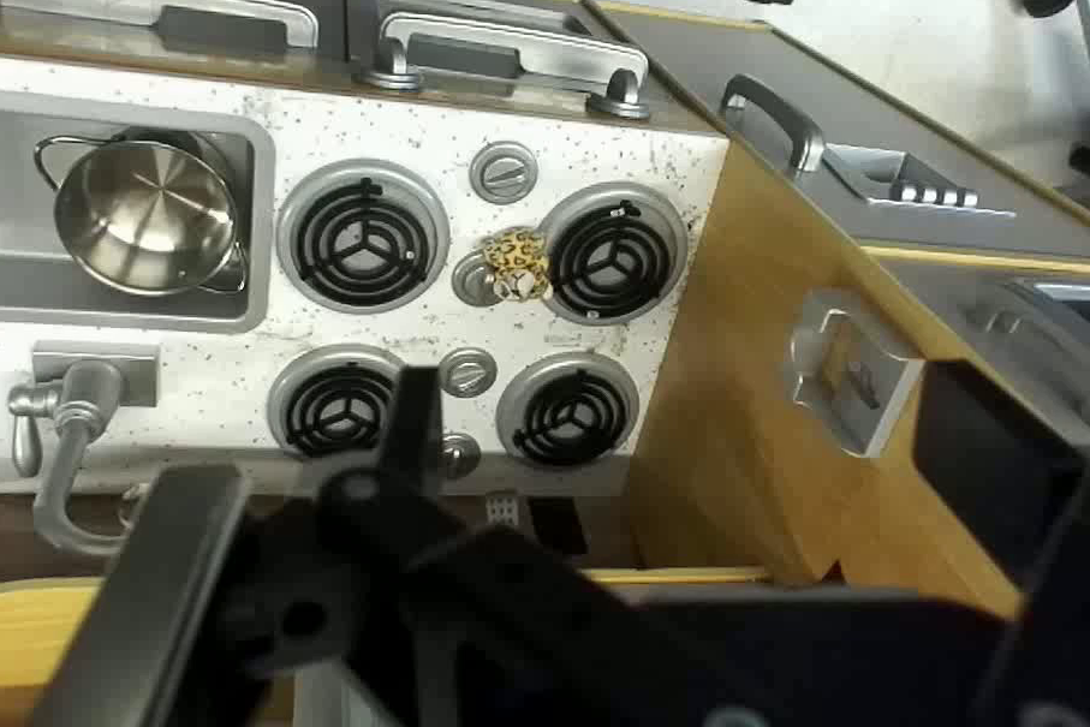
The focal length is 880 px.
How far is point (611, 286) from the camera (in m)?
0.749
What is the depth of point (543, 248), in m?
0.727
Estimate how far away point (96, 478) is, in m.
0.760
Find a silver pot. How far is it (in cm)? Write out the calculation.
Position in the image: (146, 212)
Endpoints: (54, 217), (237, 208)
Span in pixels = sqrt((237 - 54)^2 + (217 - 208)^2) = 183 px
Real span: about 13.1 cm
Depth = focal length * real span / span in pixels = 880 * 13.1 / 183 = 63.0 cm
